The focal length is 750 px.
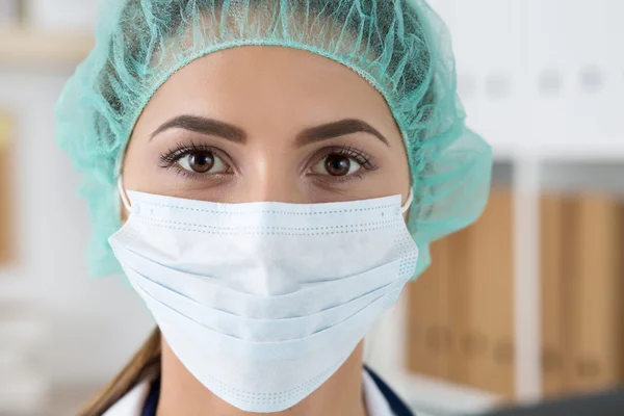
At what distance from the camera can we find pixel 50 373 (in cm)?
344

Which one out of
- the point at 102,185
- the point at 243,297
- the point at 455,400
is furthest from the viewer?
the point at 455,400

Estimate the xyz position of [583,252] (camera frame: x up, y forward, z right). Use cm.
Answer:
(-14, 234, 85)

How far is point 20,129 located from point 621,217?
2.55 meters

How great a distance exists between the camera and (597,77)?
2338 millimetres

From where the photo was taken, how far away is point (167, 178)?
94 centimetres

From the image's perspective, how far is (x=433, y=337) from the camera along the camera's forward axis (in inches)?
114

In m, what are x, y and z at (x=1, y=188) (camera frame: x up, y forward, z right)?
(0.09, 3.39, -1.41)

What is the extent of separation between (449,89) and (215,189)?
1.19 ft

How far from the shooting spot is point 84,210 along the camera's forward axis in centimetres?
343

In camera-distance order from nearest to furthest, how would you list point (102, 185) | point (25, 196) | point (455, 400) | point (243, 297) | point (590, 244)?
point (243, 297) < point (102, 185) < point (590, 244) < point (455, 400) < point (25, 196)

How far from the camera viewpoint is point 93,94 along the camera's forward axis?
1.03m

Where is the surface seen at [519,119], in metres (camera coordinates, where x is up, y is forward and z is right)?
(0.31, 2.56, 0.71)

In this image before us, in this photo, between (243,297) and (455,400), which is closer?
(243,297)

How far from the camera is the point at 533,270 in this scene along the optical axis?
2.49 m

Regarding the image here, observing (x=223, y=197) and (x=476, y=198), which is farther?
(x=476, y=198)

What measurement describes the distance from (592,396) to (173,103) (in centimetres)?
156

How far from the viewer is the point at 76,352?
3.49 meters

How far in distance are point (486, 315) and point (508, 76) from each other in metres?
0.84

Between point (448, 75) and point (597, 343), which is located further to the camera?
point (597, 343)

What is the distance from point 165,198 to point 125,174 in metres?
0.10

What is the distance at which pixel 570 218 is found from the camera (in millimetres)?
2375

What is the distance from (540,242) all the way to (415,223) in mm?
1518
